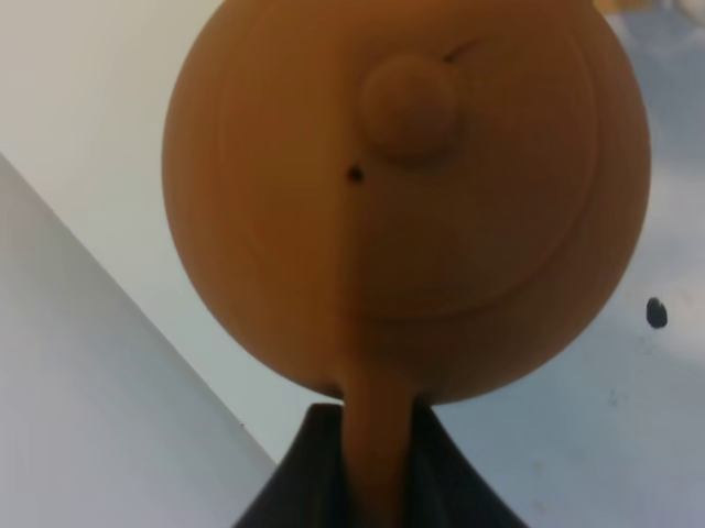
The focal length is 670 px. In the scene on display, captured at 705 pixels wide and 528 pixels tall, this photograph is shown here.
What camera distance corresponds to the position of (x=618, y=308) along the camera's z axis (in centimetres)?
19.3

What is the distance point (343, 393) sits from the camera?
0.10 m

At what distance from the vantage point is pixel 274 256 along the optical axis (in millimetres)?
95

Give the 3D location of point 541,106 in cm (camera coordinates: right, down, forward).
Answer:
(2.7, -2.2, 9.4)

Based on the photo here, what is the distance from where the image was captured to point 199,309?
0.975ft

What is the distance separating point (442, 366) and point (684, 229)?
10.7 cm

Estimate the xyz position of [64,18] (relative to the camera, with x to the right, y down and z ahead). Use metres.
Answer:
(-0.109, -0.093, 0.257)

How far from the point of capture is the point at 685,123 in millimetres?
161

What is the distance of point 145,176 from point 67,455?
0.510 feet

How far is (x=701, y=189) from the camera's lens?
0.17m

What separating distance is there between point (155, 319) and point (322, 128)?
247 millimetres

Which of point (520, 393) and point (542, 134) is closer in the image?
point (542, 134)

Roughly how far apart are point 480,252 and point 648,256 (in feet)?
0.35

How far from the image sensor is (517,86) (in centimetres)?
9.4

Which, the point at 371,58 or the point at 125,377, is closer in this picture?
the point at 371,58

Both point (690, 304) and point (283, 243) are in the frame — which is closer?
point (283, 243)

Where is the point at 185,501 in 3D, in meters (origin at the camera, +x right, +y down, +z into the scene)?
(-0.086, 0.124, 0.351)

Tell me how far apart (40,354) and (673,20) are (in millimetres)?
313

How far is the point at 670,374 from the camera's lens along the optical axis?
0.638 ft

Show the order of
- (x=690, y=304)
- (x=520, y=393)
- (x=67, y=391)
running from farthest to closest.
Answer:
(x=67, y=391)
(x=520, y=393)
(x=690, y=304)

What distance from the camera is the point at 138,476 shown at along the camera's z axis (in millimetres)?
345

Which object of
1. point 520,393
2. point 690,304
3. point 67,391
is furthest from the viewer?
point 67,391

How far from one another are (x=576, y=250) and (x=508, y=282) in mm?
12
